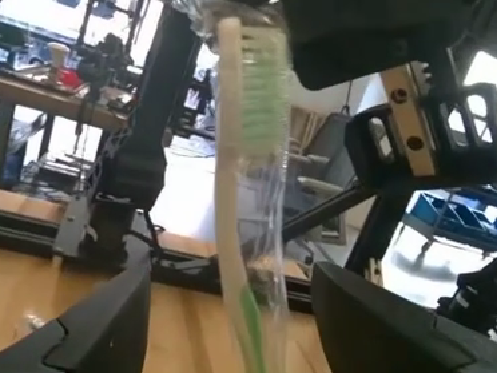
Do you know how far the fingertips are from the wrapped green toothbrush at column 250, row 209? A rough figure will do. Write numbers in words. two centimetres
